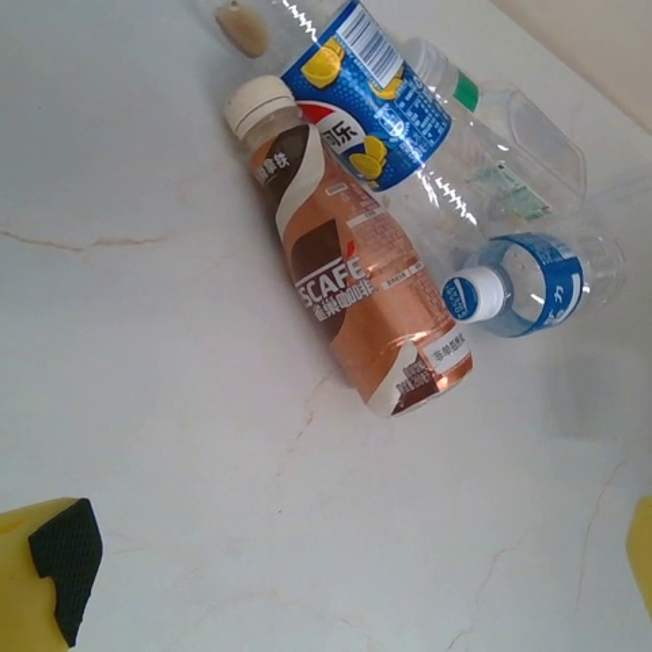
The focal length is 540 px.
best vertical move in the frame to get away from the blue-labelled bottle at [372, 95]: down
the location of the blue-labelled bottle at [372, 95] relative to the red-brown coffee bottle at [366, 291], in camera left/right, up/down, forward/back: 0.4 cm right, 9.4 cm up and 2.1 cm forward
